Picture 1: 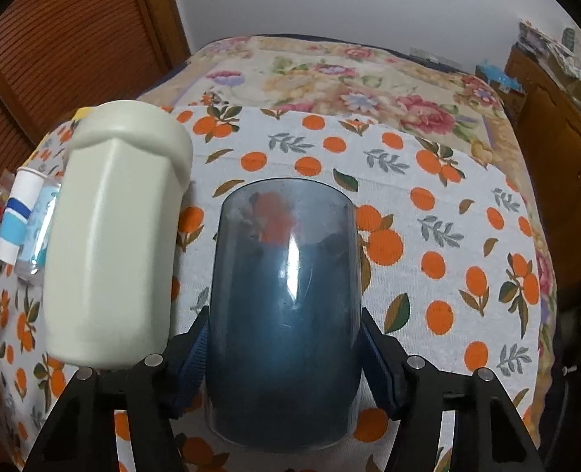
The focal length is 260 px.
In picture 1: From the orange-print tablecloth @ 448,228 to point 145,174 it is 19 centimetres.
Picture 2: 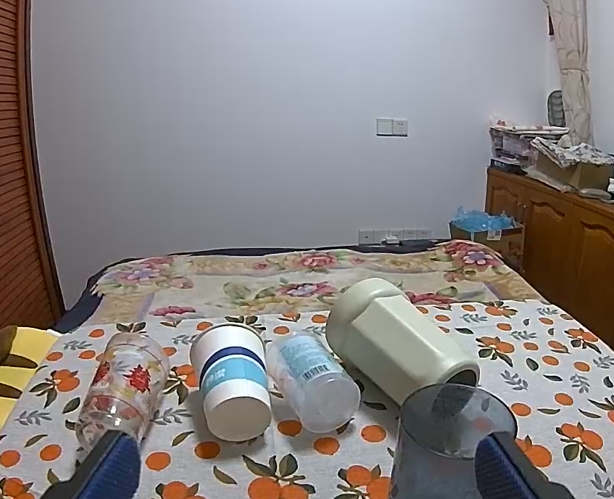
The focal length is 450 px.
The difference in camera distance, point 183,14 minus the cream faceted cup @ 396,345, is 160 centimetres.
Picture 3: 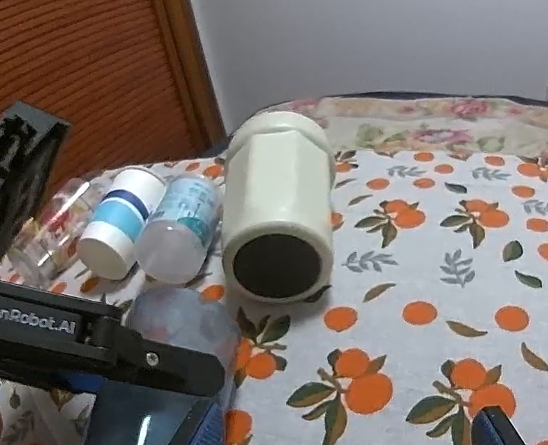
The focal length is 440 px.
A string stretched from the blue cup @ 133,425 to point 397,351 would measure 15 centimetres.
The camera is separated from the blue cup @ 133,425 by 17 centimetres.
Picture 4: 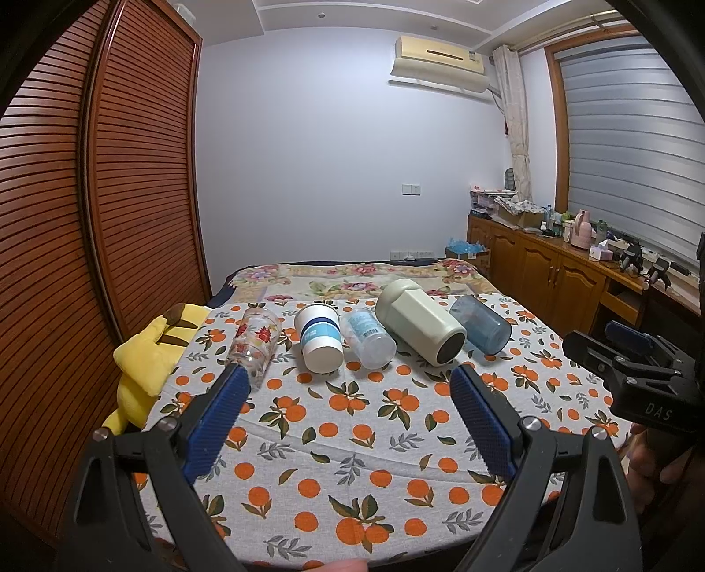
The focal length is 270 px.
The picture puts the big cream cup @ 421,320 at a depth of 37 centimetres.
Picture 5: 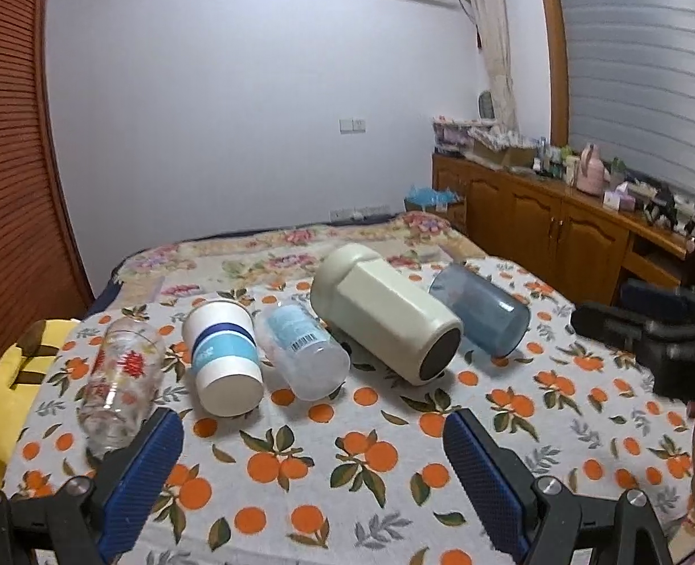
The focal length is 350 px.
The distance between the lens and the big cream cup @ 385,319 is 29 centimetres.
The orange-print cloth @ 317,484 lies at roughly 21 centimetres from the camera.
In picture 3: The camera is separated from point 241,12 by 223 centimetres.
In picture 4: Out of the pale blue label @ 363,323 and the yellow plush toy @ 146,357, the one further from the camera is the yellow plush toy.
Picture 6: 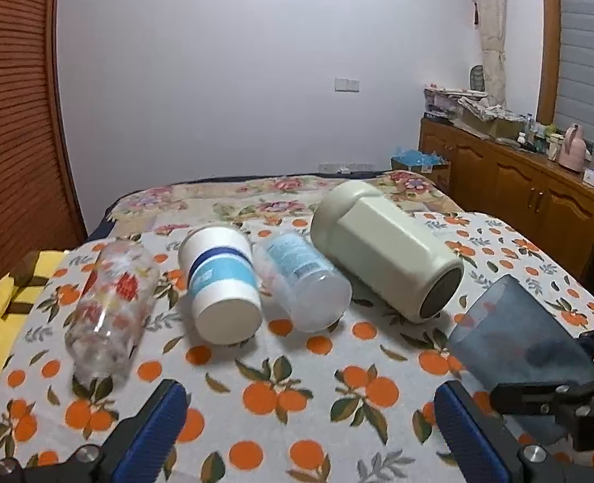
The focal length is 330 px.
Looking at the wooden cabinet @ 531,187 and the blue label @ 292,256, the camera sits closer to the blue label.
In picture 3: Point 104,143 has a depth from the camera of 113 centimetres.
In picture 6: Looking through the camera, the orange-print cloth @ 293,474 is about 16 centimetres away.
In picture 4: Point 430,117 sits 194 centimetres from the camera.
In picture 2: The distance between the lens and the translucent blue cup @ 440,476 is 20 centimetres.
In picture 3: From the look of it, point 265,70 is 237 centimetres from the camera.
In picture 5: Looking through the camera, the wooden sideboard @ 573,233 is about 133 centimetres away.
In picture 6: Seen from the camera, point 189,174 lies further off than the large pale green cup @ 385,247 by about 187 centimetres.
